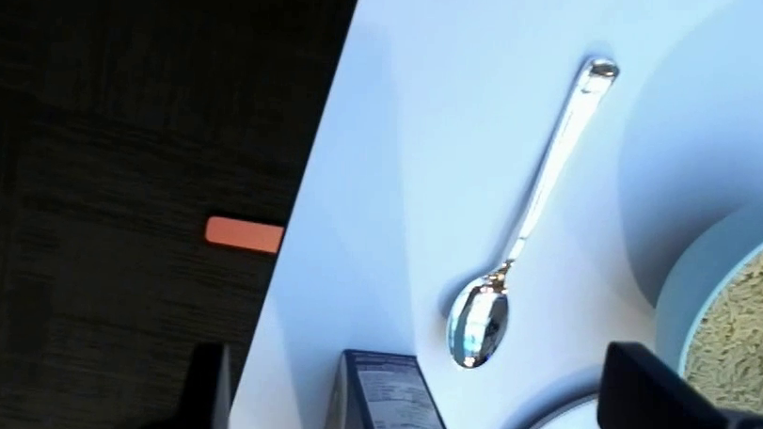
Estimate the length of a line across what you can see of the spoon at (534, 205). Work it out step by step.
True size ≈ 17.6 cm
Edges: (456, 362), (608, 60)
Apparent size = √((608 - 456)² + (362 - 60)²) = 338 px
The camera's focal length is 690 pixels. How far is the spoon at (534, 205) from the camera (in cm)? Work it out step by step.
Distance from the camera = focal length · true size / apparent size = 690 · 17.6 / 338 = 35.9 cm
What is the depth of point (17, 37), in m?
0.894
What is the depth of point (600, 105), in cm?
34.9
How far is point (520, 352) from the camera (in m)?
0.406
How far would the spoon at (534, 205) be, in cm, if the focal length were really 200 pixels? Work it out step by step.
Distance from the camera = focal length · true size / apparent size = 200 · 17.6 / 338 = 10.4 cm
